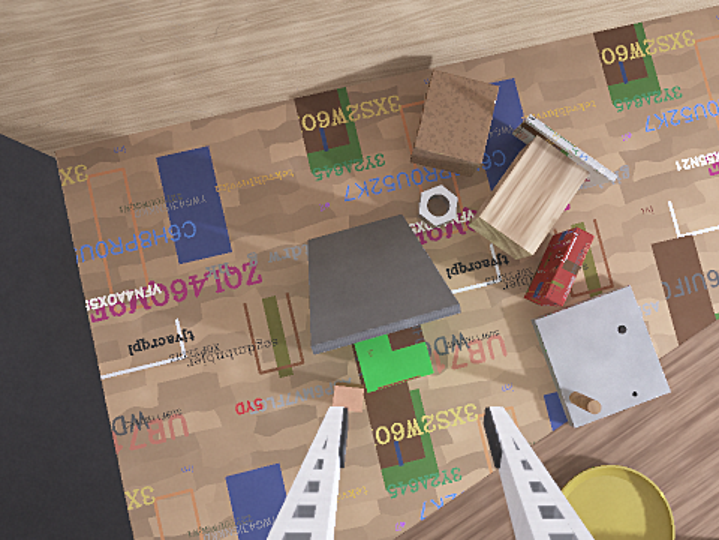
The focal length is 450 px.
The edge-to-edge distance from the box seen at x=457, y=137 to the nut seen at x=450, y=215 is 22 millimetres.
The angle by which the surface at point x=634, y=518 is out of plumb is 90 degrees.
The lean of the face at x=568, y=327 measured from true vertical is 90 degrees.
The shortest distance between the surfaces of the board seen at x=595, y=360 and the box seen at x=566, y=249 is 11 millimetres.
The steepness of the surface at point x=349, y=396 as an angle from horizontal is 0 degrees.
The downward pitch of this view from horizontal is 86 degrees.
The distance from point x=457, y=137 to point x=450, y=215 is 79 millimetres.
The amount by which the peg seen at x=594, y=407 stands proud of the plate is 40 millimetres.
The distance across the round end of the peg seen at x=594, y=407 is 14 millimetres.
